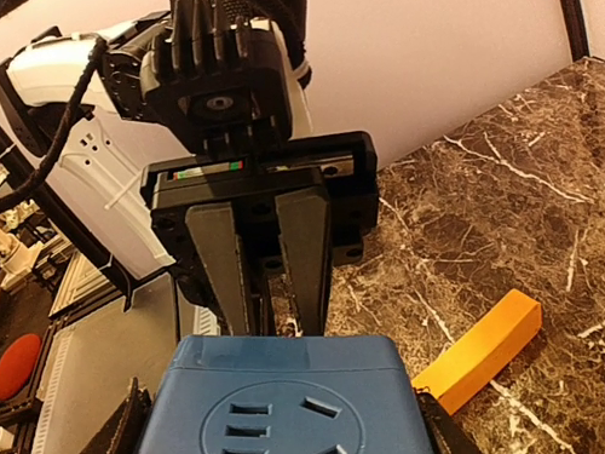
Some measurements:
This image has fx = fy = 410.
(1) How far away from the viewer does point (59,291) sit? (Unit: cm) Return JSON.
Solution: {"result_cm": 92.9}
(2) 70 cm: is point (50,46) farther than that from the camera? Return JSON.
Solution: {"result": false}
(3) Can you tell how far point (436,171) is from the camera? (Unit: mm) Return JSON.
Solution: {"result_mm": 602}
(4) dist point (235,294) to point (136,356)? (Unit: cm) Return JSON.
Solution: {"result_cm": 56.3}
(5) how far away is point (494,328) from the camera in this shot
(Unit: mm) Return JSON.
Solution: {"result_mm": 333}
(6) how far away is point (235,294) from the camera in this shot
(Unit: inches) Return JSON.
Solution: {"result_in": 5.7}
